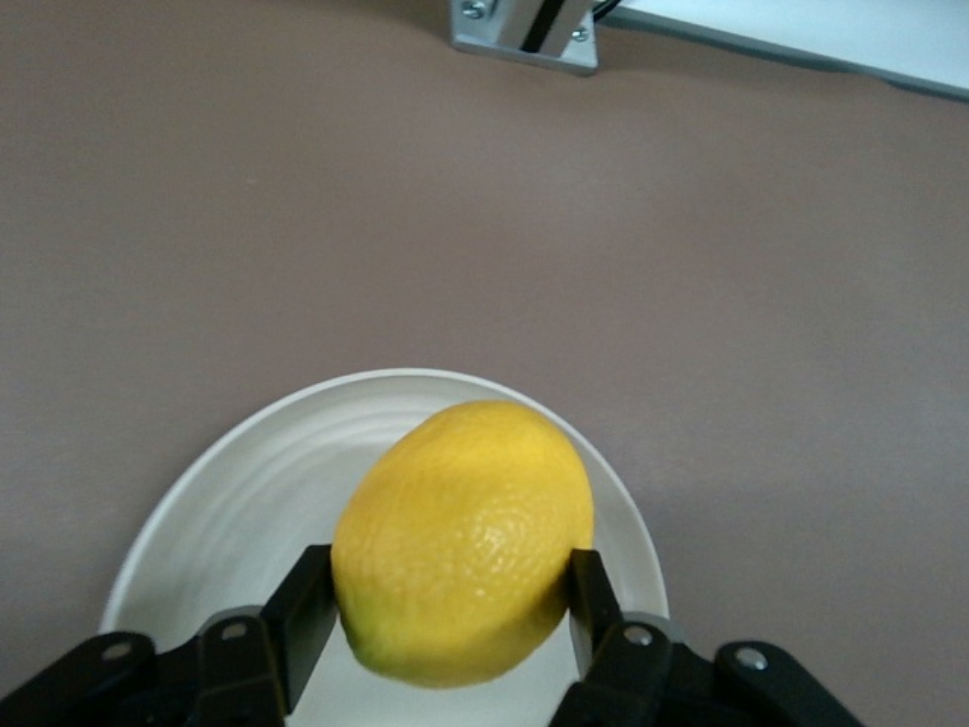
Looking at the lemon and the plate, the one further back is the plate.
Side to side, the width of the lemon is about 2 inches.
